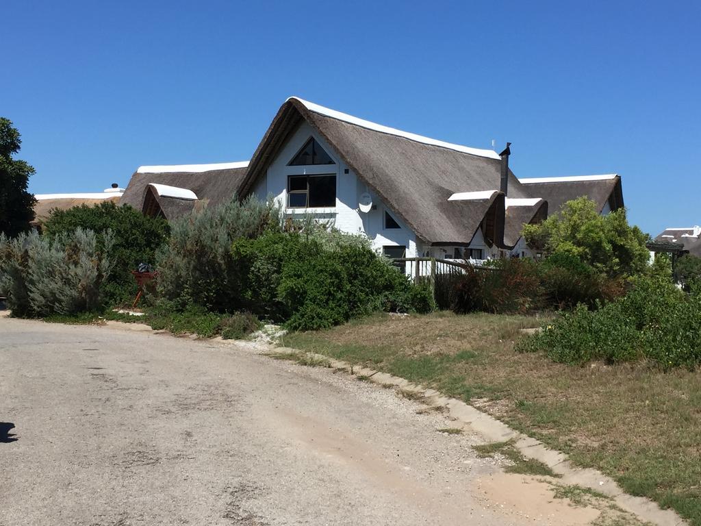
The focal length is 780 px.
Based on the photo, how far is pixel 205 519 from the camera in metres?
6.47

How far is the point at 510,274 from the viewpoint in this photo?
20328 mm

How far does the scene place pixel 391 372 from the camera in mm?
14266

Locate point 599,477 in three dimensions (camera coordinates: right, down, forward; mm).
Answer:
(2445, 2109, 7676)

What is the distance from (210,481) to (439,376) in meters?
6.37

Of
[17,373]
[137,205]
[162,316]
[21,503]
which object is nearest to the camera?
[21,503]

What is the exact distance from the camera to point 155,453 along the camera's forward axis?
8.43 meters

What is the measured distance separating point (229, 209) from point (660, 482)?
57.4 ft

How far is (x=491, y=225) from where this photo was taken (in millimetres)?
31531

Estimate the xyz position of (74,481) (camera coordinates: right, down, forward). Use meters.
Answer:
(-2.59, 2.06, 7.35)

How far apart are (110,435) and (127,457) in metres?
1.02

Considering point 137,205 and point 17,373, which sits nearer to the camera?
point 17,373

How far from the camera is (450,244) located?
27703 mm

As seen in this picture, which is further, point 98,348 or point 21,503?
point 98,348

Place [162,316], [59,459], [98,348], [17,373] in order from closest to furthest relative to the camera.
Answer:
[59,459]
[17,373]
[98,348]
[162,316]

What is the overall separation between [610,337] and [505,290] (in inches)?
314

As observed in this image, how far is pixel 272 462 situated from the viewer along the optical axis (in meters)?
8.26

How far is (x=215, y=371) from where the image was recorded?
14.5 metres

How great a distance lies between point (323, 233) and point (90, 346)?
8.35 m

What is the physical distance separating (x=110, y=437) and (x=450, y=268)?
14224 mm

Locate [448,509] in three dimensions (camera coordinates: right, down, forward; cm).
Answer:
(89, 223, 706)

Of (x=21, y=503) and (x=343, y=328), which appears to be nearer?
(x=21, y=503)

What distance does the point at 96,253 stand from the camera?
24.7 metres
